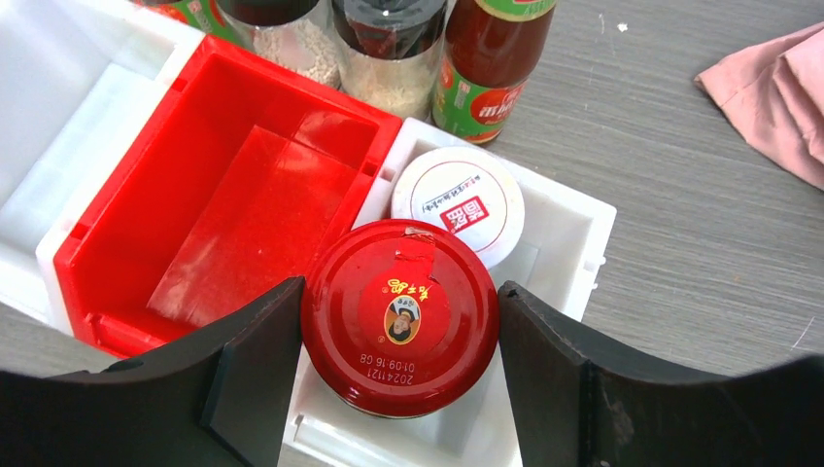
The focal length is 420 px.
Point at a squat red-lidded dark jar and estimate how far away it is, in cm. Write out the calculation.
Pixel: (398, 313)
Edges: (330, 248), (469, 387)
Span in pixels = sqrt((469 - 330)^2 + (387 - 248)^2) = 197 px
Real span ≈ 6.2 cm
Distance = focal length * real span / span in pixels = 420 * 6.2 / 197 = 13.2 cm
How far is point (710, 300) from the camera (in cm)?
28.6
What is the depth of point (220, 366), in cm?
8.2
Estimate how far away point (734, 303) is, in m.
0.286
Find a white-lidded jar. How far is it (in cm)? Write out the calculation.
Pixel: (456, 192)
Edges: (407, 167), (523, 229)
Span in pixels = sqrt((523 - 407)^2 + (229 - 167)^2) = 132 px
Real span ≈ 6.0 cm
Distance = focal length * real span / span in pixels = 420 * 6.0 / 132 = 19.1 cm
